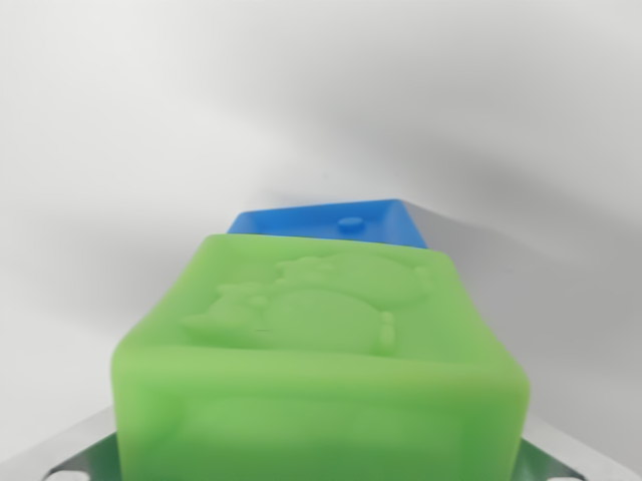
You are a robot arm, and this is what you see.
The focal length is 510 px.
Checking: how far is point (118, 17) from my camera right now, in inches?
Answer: I'd say 5.8 inches.
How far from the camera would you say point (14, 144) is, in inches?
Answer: Its depth is about 6.2 inches.
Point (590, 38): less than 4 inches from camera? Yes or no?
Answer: No.
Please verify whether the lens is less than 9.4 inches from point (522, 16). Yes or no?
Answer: Yes.
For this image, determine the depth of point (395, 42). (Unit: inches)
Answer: I'd estimate 5.9 inches.
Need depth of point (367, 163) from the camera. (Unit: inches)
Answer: That's 6.3 inches.
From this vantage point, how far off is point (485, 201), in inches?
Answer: Maybe 6.5 inches.
